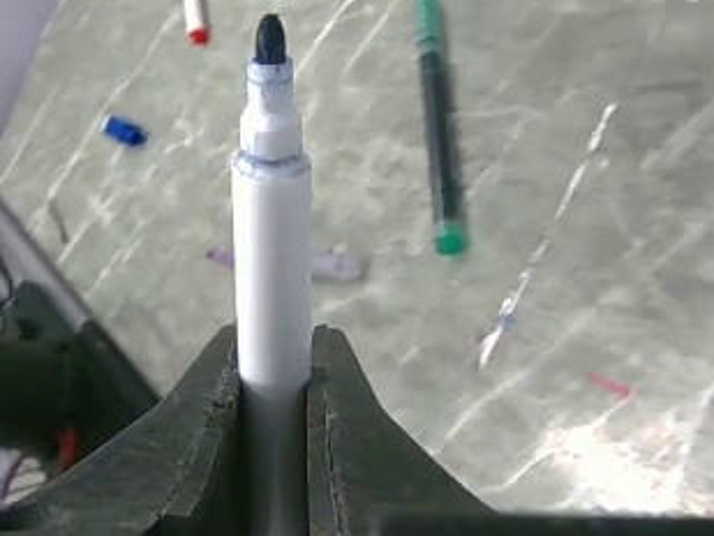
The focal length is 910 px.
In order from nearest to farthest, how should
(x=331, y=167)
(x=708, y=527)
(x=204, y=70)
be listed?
(x=708, y=527), (x=331, y=167), (x=204, y=70)

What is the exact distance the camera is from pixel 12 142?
67.9 centimetres

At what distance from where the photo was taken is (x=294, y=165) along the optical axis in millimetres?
102

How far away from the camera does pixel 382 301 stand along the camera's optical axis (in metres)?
0.367

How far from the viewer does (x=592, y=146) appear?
0.313m

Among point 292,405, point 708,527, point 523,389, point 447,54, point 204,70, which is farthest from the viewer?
point 204,70

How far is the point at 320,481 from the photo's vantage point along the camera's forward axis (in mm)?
87

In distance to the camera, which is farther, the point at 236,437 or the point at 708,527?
the point at 236,437

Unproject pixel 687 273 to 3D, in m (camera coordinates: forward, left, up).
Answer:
(0.280, -0.100, -0.002)

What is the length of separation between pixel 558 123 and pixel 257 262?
240mm

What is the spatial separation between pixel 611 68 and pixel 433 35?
8.5 centimetres

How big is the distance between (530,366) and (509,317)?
20mm

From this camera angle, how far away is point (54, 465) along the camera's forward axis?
50.7cm

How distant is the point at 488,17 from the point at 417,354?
0.136m

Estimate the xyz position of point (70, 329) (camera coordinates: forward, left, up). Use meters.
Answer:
(0.535, 0.171, -0.036)

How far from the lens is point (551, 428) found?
302mm

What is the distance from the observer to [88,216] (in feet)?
1.842

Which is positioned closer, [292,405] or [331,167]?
[292,405]

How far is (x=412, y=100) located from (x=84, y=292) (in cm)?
26.4

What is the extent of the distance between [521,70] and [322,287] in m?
0.124

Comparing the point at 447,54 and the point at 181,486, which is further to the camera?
the point at 447,54

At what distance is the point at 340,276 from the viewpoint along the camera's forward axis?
380 millimetres

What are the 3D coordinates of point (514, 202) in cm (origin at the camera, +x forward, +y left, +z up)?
(33.2, -5.7, 2.4)
